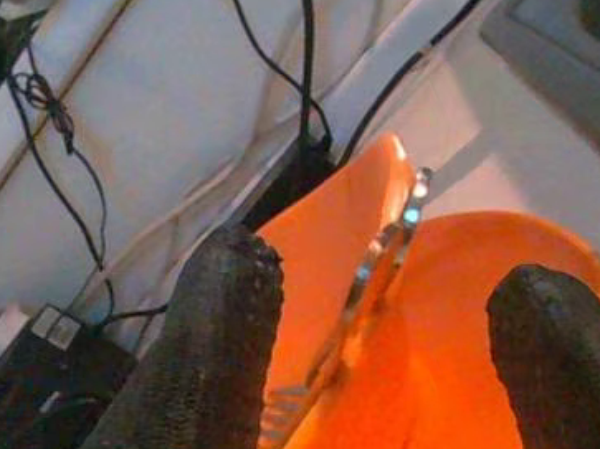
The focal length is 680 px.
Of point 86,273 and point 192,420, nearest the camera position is point 192,420.
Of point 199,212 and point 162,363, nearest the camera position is point 162,363.
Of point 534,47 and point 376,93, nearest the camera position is point 534,47.
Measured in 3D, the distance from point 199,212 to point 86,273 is 12.9cm.
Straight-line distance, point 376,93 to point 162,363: 47.6cm.
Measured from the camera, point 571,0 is 37.3cm away.
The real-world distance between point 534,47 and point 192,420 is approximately 34.2cm.
